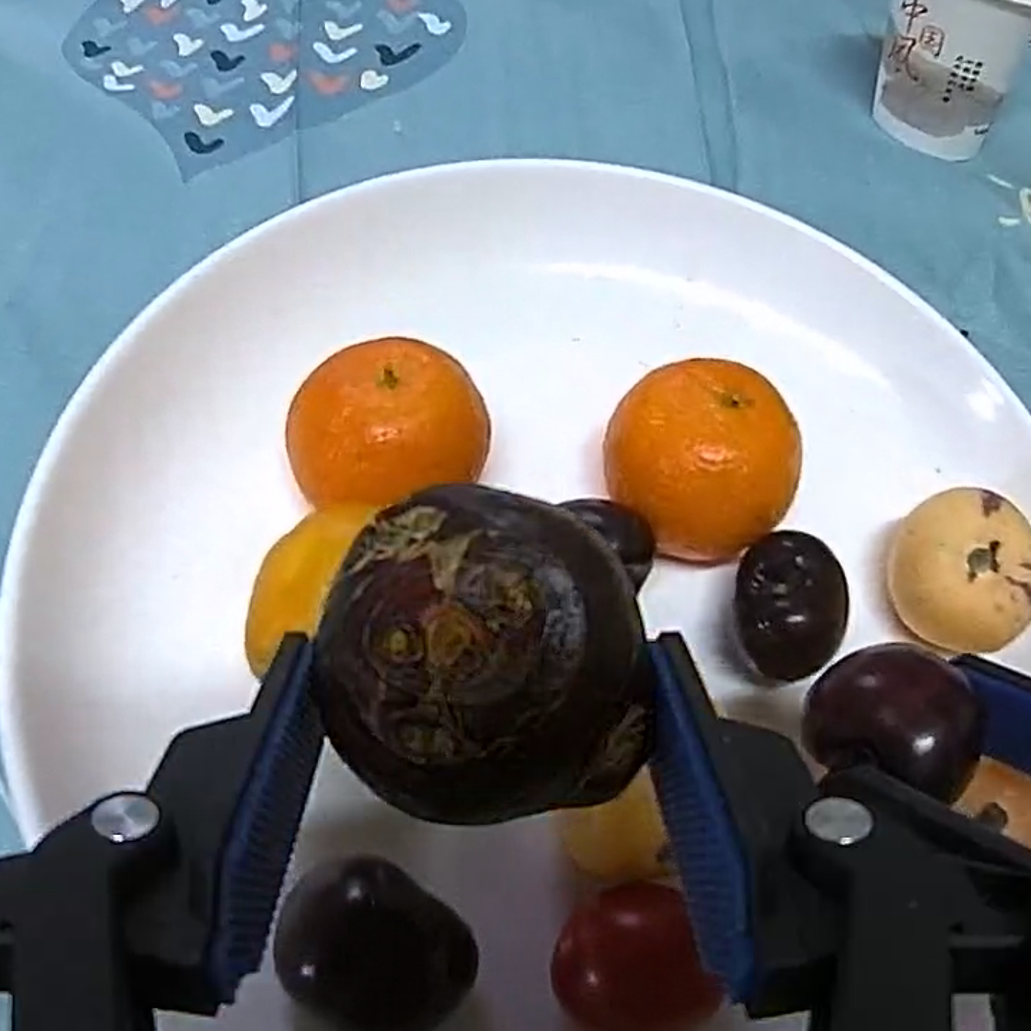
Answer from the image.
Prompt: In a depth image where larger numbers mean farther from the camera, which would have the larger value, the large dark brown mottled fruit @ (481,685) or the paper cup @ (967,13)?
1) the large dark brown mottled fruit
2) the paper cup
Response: 2

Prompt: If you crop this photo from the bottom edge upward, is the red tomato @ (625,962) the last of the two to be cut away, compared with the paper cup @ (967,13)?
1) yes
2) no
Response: 2

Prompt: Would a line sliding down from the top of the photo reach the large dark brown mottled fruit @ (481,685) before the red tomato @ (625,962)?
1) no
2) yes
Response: 2

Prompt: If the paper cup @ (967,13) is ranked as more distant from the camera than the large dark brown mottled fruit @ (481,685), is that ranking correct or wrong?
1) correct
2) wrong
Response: 1

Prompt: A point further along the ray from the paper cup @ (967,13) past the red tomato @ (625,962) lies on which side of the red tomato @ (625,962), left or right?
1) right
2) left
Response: 2

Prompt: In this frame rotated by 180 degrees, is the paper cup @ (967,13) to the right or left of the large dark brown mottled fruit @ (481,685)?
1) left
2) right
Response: 1

